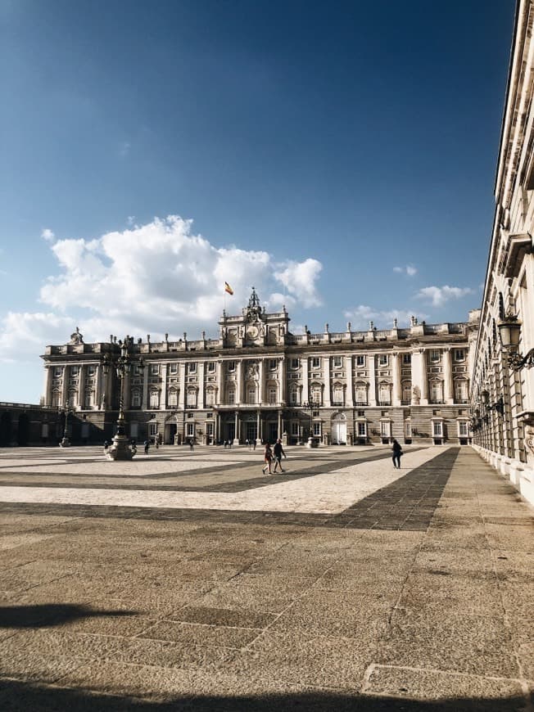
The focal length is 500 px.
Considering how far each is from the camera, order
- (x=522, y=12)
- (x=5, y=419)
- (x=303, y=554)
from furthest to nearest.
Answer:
1. (x=5, y=419)
2. (x=522, y=12)
3. (x=303, y=554)

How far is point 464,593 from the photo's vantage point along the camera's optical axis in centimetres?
522

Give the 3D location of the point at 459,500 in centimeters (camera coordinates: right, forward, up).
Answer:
(486, 1255, -366)

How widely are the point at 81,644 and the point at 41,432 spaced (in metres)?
78.8

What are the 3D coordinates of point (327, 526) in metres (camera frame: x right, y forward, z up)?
(1.09, 8.98, -3.09)

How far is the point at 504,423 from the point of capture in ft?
61.0

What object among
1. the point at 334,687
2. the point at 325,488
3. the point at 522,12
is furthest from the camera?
the point at 325,488

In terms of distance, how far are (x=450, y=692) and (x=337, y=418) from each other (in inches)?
2860

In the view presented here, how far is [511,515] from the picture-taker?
1000 centimetres

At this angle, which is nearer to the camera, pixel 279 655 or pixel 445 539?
pixel 279 655

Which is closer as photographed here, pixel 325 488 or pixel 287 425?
pixel 325 488

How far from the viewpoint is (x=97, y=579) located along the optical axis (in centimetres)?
568

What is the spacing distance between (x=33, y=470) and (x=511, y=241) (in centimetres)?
2037

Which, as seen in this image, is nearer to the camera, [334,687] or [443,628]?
[334,687]

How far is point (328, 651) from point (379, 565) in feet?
8.87

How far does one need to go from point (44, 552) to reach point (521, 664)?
5954 mm

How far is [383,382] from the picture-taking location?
73375 mm

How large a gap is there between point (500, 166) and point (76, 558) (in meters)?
15.3

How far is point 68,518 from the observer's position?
31.4 ft

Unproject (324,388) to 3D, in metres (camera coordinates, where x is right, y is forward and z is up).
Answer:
(8.83, 75.88, -4.95)

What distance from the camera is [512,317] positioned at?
391 inches

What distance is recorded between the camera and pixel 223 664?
11.9 feet

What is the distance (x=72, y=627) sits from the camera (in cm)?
428
